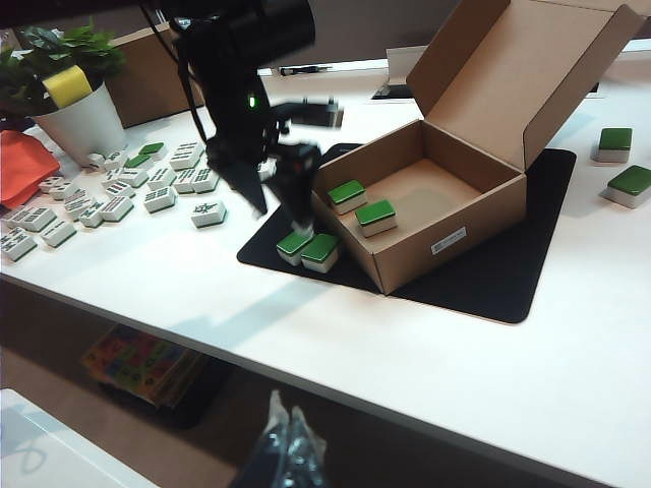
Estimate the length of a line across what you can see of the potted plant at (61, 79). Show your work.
Real size ≈ 21.6 cm
Edges: (60, 36), (63, 149)
Size in the image = √((63 − 60)² + (149 − 36)²) = 113 px
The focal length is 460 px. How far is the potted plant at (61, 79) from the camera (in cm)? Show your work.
Distance = focal length × real size ÷ size in the image = 460 × 21.6 ÷ 113 = 87.9 cm
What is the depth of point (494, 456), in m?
0.35
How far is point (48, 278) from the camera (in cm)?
69.7
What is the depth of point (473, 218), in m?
0.48
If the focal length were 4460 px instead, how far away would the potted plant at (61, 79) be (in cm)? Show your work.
Distance = focal length × real size ÷ size in the image = 4460 × 21.6 ÷ 113 = 852.5 cm
